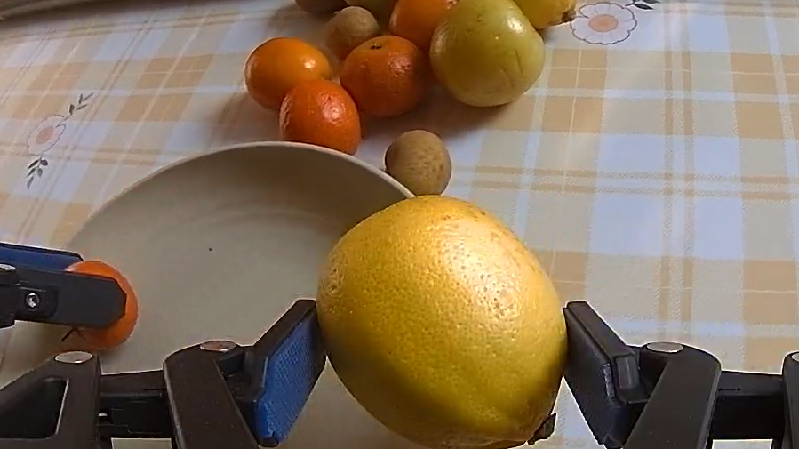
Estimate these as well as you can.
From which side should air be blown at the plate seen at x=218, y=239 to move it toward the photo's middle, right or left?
Left.
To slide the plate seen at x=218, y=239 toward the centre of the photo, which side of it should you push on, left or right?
Left.
